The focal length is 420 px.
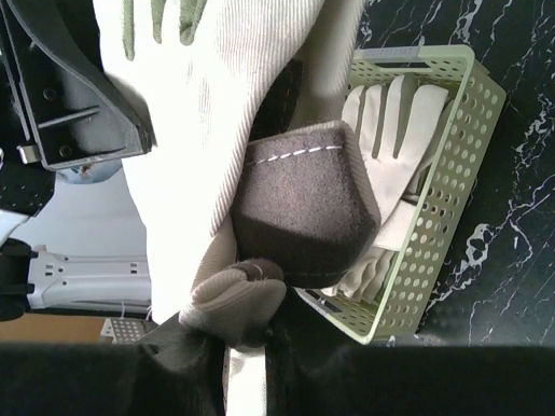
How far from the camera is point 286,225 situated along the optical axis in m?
0.105

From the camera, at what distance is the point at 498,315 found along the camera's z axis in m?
0.396

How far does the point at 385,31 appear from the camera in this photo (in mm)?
587

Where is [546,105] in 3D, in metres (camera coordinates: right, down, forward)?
(0.250, -0.096, 0.401)

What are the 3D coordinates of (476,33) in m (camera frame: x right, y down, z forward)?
(0.219, -0.192, 0.474)

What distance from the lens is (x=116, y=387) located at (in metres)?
0.030

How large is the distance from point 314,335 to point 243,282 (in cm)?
1.9

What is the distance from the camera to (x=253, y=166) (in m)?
0.106

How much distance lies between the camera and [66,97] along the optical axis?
214 millimetres

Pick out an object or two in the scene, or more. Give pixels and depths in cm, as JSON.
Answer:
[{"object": "glove", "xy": [226, 81], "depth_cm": 10.8}, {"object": "basket", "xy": [453, 167], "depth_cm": 40.6}]

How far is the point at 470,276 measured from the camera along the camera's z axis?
42.4cm

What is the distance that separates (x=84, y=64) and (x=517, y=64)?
0.415 metres

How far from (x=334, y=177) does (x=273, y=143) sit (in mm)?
17

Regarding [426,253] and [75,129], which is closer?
[75,129]

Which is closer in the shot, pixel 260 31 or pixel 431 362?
pixel 431 362

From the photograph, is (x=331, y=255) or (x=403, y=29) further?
(x=403, y=29)

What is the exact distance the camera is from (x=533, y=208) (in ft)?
1.284

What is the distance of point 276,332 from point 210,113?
6.0cm
